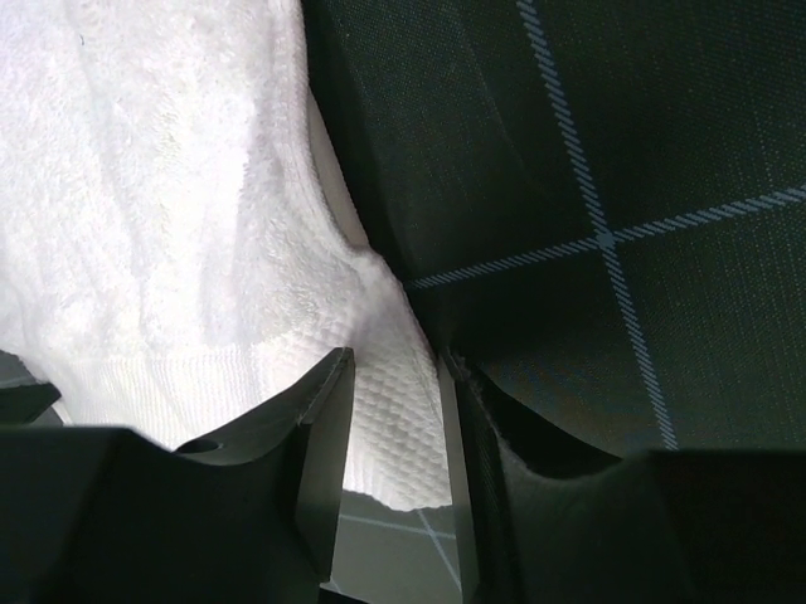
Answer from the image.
the white towel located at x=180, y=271 offset from gripper (L/R):
left by 0.086 metres
approach-axis distance from the fingertips to the white towel:
0.052 metres
